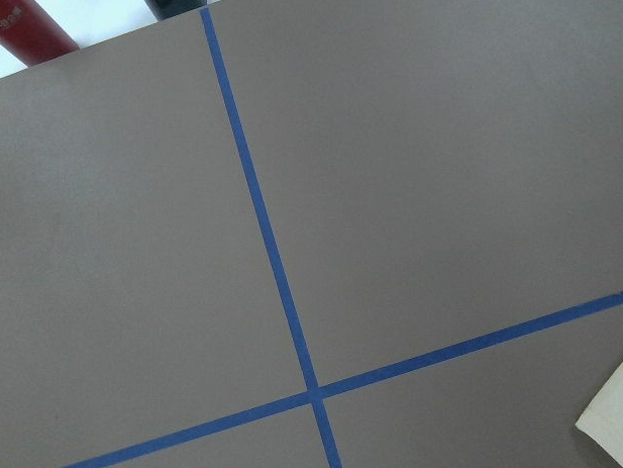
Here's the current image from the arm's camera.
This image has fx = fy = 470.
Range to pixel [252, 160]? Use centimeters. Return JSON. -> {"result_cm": 44.7}
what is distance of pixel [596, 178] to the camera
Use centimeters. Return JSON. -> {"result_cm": 41.2}
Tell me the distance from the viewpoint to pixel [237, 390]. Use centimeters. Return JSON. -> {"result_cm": 40.5}
